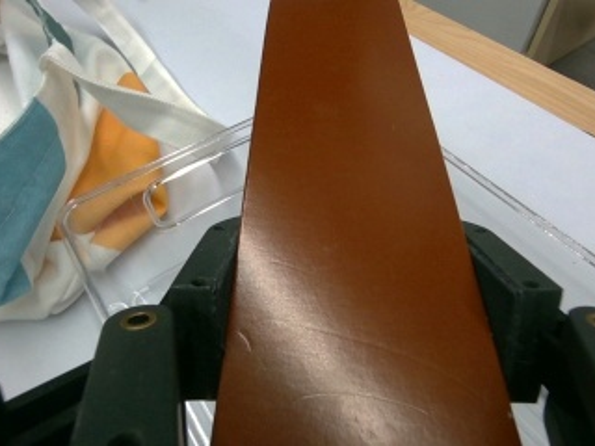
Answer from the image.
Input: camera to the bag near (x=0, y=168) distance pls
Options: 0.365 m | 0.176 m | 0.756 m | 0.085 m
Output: 0.176 m
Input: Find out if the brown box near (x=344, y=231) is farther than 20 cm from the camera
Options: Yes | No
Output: No
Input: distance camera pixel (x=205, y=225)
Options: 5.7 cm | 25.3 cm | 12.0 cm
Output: 25.3 cm
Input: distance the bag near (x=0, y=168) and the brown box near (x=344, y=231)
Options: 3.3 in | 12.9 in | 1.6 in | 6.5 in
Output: 6.5 in
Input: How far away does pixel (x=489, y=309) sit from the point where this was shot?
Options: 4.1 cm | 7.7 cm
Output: 7.7 cm
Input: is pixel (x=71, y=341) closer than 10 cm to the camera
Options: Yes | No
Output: No
